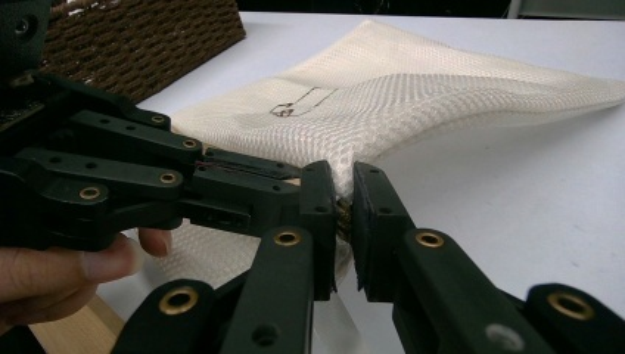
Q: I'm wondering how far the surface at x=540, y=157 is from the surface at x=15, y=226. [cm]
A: 28.2 cm
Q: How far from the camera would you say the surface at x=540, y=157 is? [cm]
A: 22.3 cm
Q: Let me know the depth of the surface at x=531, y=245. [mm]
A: 176 mm
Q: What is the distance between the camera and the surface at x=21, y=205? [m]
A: 0.094 m
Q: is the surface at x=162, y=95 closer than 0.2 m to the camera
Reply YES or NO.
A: NO
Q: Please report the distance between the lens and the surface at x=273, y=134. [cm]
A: 17.2 cm
